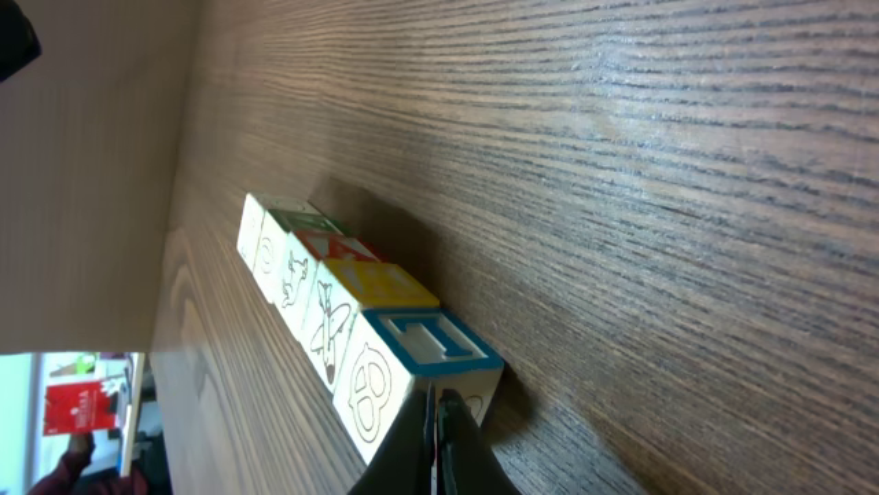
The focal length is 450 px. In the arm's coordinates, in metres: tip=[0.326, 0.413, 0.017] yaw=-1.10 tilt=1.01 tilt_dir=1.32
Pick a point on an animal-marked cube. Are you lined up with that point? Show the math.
Animal-marked cube: at (416, 348)
Where the gripper would land, going straight down: (518, 396)
Gap right in the picture ~ -0.012 m
Gap up in the picture ~ 0.013 m
Picture right, in the arm's axes = (cos(yaw), sin(yaw)) = (cos(-1.10), sin(-1.10)) = (0.454, -0.891)
Picture up, in the arm's axes = (-sin(yaw), cos(yaw)) = (0.891, 0.454)
Move = gap right * picture right + gap up * picture up = -0.012 * (0.454, -0.891) + 0.013 * (0.891, 0.454) = (0.006, 0.017) m
Goal = tip + move = (0.326, 0.413) + (0.006, 0.017) = (0.332, 0.430) m
Length of the move = sqrt(0.006**2 + 0.017**2) = 0.018 m
Lined up (within 0.02 m)? 0.018 < 0.02, so yes
